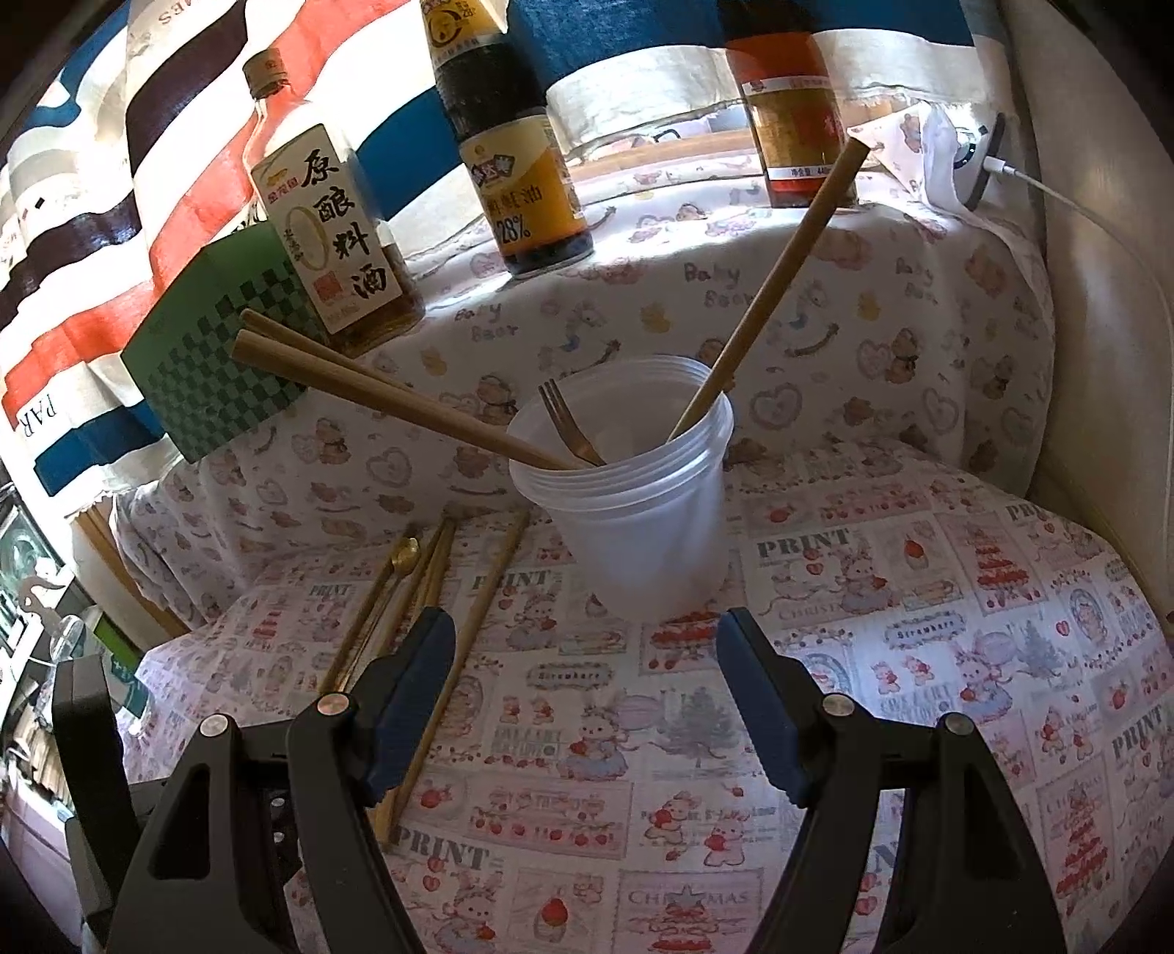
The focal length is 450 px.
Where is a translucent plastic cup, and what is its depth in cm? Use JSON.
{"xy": [642, 525], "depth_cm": 17.1}
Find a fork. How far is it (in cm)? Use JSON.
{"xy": [577, 442], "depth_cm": 20.9}
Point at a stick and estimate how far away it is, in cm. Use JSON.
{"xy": [841, 177], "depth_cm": 8.9}
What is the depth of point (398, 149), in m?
0.218
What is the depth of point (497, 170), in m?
0.208
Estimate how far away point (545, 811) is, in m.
0.156
